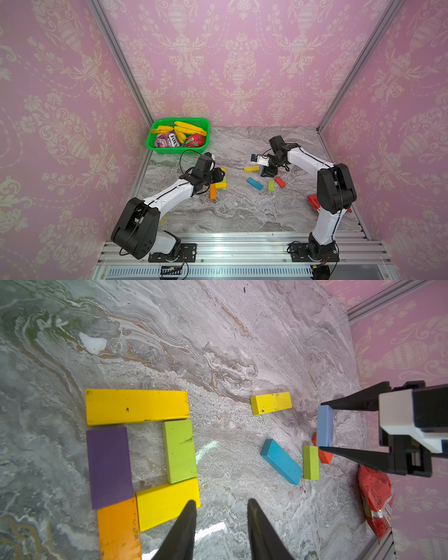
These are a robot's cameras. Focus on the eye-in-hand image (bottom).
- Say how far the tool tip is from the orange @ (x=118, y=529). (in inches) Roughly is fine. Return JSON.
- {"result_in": 4}
